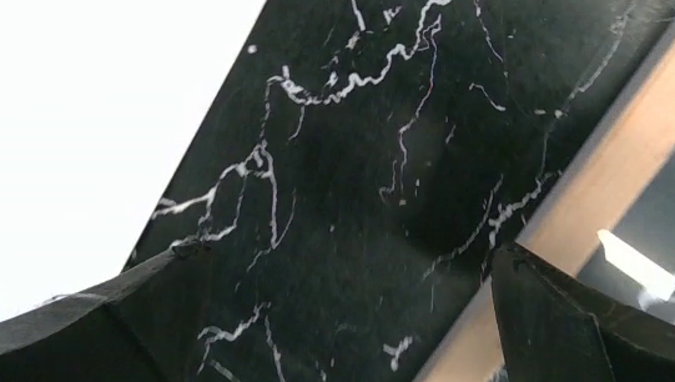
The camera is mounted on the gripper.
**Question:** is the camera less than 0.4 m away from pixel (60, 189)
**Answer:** yes

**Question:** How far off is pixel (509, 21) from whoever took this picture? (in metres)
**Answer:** 0.159 m

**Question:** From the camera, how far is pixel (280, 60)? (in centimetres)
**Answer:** 19.0 cm

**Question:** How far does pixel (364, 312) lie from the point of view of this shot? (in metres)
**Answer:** 0.207 m

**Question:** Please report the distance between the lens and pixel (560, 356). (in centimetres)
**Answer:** 9.4 cm

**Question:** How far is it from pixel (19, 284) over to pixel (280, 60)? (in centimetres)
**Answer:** 18.1 cm

